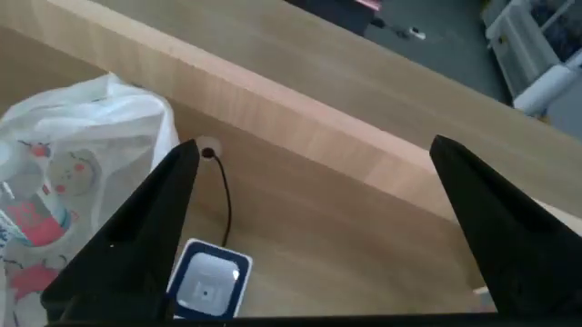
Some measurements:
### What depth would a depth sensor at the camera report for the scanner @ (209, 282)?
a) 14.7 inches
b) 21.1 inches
a

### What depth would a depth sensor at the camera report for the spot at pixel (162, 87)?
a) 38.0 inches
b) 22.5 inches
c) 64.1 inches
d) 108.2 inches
b

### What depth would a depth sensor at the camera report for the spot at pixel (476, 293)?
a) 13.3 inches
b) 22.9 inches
b

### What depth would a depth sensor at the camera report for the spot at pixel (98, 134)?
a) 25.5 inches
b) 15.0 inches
b

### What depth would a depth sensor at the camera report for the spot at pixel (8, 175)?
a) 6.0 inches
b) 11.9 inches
b

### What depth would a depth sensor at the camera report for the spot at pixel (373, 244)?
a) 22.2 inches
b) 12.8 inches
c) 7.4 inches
a

